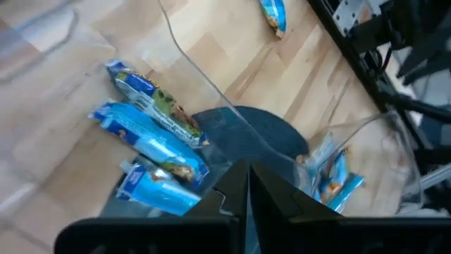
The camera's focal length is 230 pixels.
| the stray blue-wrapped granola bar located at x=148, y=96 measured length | 12.7 cm |
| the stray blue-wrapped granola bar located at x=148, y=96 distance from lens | 23.6 cm |
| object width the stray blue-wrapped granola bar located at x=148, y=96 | 3.2 cm |
